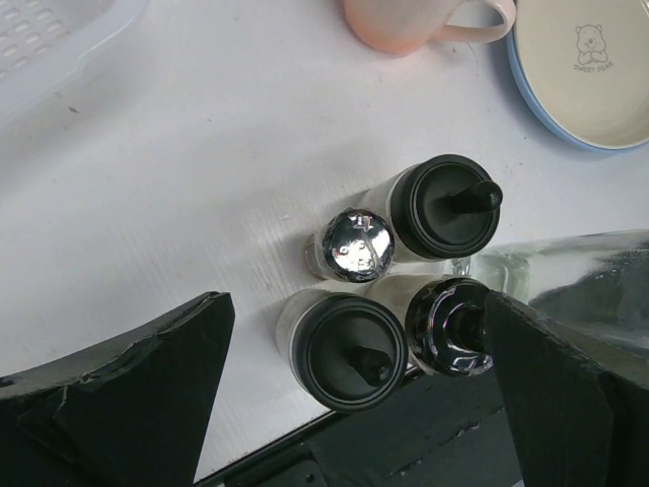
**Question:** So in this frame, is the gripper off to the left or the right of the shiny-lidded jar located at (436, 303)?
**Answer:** Left.

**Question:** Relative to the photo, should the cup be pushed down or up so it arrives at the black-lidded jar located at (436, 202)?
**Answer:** Down.

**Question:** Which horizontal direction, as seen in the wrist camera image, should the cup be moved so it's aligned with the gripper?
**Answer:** Left.

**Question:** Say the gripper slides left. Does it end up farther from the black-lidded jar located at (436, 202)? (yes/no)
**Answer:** Yes.

